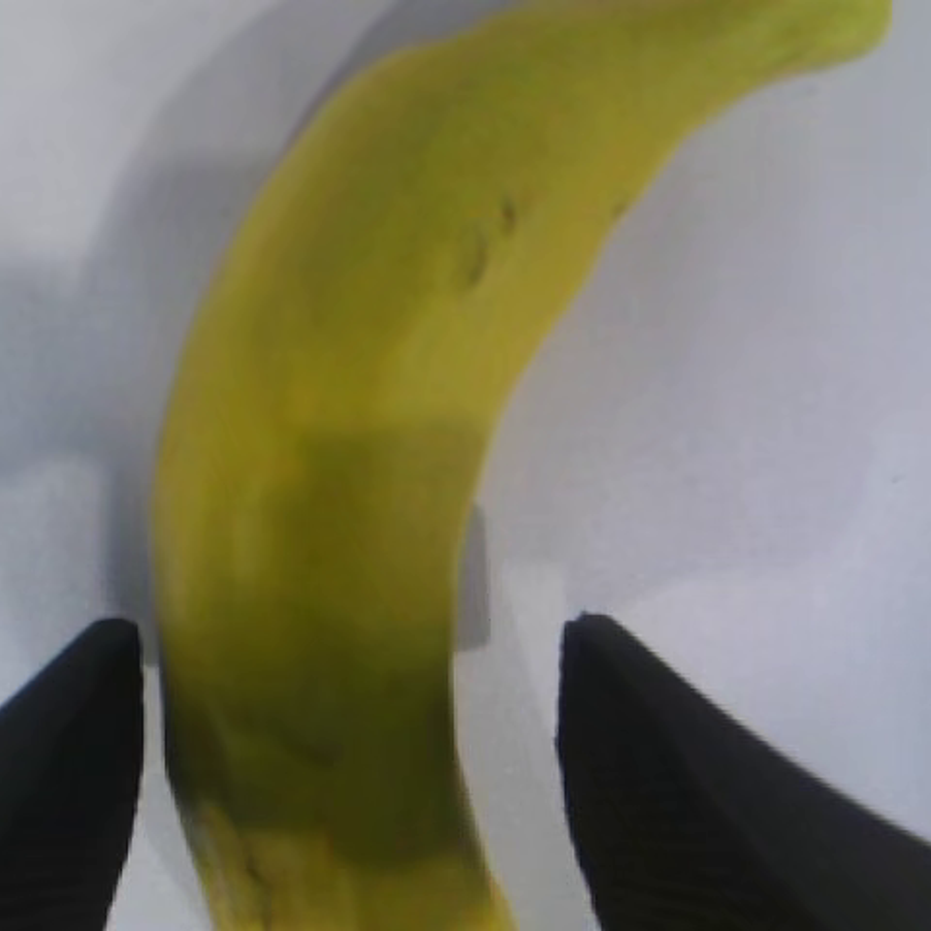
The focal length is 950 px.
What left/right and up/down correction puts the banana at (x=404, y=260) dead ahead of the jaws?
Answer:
Right: 0.2 inches / up: 2.2 inches
